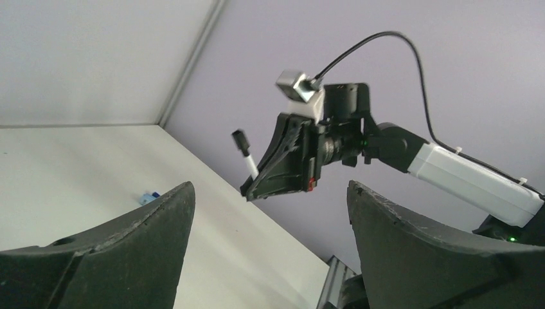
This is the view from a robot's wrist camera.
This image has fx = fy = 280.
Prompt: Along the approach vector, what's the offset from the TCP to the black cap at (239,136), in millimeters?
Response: 150

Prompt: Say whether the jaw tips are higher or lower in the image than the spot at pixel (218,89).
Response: lower

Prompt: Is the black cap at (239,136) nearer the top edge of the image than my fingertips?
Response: yes

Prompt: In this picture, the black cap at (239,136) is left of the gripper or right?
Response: left

